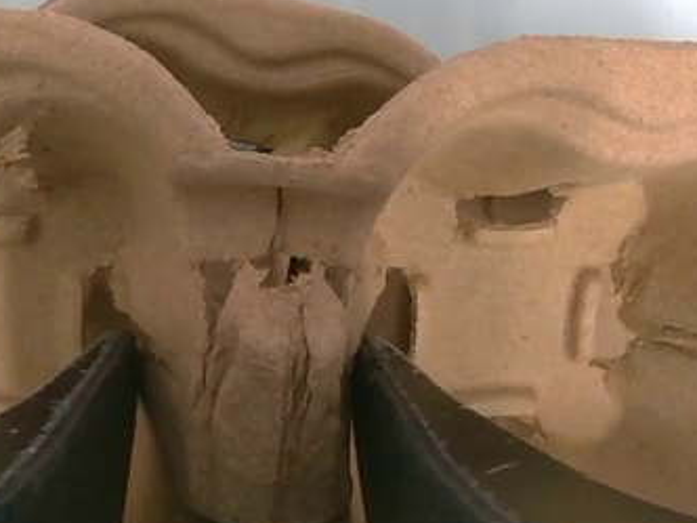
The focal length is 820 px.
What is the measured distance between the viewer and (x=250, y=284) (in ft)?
0.392

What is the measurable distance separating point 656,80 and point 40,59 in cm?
8.7

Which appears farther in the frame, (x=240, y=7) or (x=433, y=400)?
(x=240, y=7)

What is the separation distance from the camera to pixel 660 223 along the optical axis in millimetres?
165

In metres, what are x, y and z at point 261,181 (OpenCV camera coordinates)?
(-0.013, -0.011, 0.117)

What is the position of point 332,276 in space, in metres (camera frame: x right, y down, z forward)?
(-0.003, 0.002, 0.123)

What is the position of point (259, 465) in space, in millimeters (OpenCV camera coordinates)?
(-14, 31, 125)

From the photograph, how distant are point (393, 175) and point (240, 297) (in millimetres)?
28

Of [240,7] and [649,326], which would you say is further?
[649,326]

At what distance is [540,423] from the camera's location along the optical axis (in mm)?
178

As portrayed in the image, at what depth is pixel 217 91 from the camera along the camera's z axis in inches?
6.00

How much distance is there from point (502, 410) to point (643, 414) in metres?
0.027

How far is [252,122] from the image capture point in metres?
0.162

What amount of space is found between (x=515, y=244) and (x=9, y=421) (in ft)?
0.340

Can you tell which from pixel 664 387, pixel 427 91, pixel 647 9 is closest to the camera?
pixel 427 91

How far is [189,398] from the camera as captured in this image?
0.408ft

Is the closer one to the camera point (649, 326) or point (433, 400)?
point (433, 400)

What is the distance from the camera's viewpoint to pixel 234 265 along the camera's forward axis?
0.120m

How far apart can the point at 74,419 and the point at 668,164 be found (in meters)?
0.096

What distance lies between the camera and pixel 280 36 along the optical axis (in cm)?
14.8

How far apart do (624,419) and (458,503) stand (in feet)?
0.352

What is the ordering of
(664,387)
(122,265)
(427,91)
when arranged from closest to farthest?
(427,91) → (122,265) → (664,387)

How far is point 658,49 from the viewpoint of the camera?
123 mm
